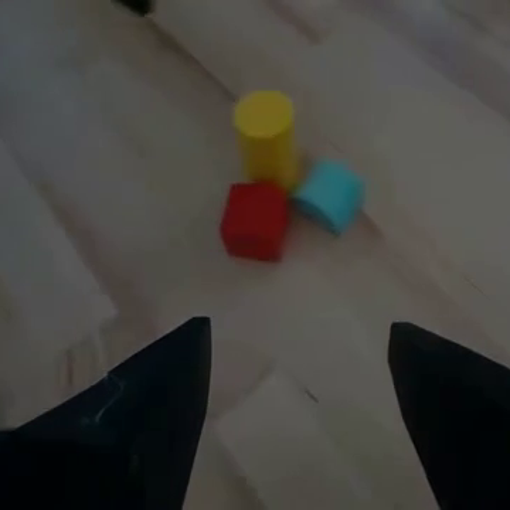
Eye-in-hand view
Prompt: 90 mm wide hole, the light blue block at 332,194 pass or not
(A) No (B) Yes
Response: (B) Yes

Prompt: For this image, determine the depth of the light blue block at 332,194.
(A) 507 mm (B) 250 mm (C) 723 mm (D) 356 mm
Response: (B) 250 mm

